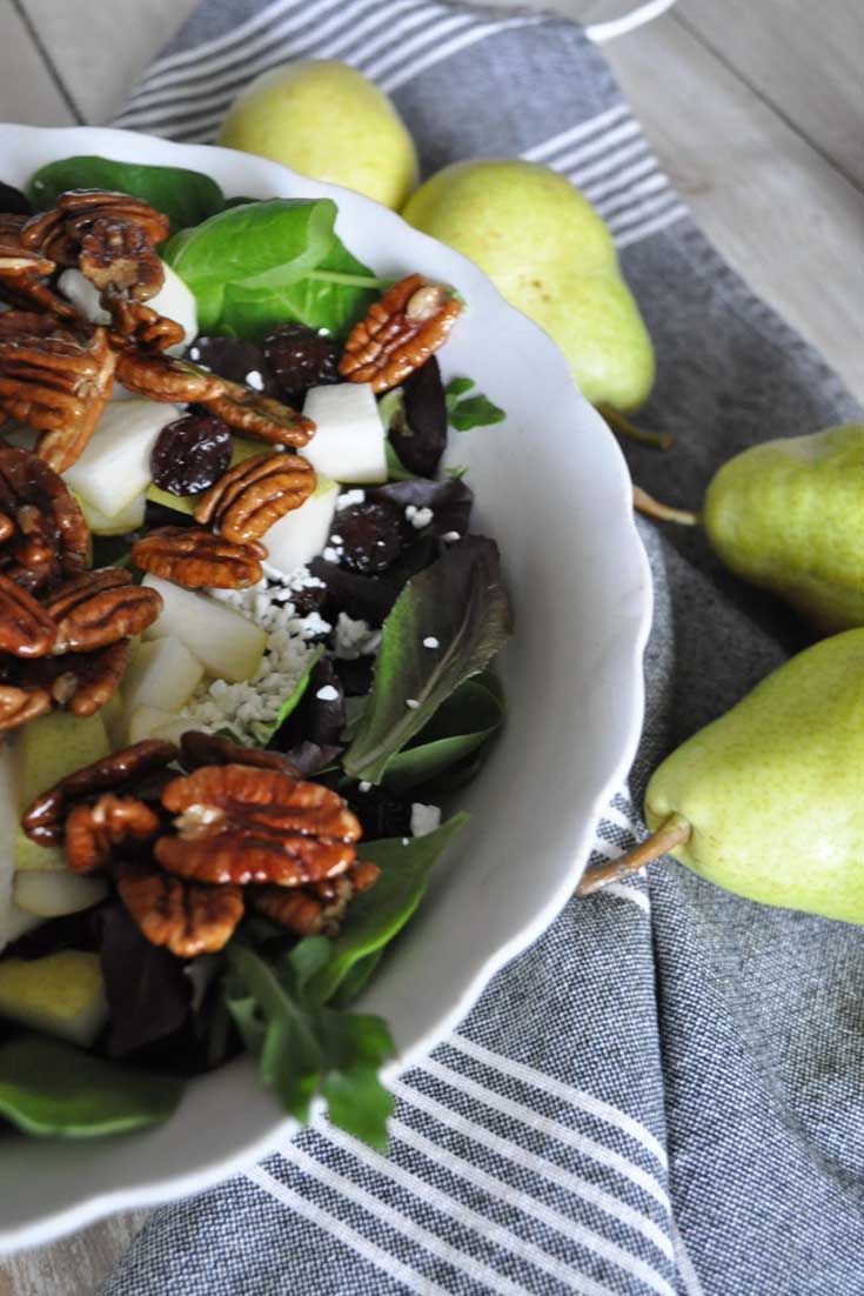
Compute the real length of the small green leaf at pixel <420, 668>. In cm, please. Answer in JSON.
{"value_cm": 5.7}

What size is the diced pear chunk at pixel <207, 632> along its longest edge? In cm, please. Answer in JSON.
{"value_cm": 3.0}

Tell me how wide the pecan at pixel <255, 827> is. In cm, please. Answer in JSON.
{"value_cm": 2.1}

Is the pecan at pixel <255, 827> nearer the camera than the yellow-green pear at pixel <546, 267>, or is it the reverse? Answer in JSON.
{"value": "pecan"}

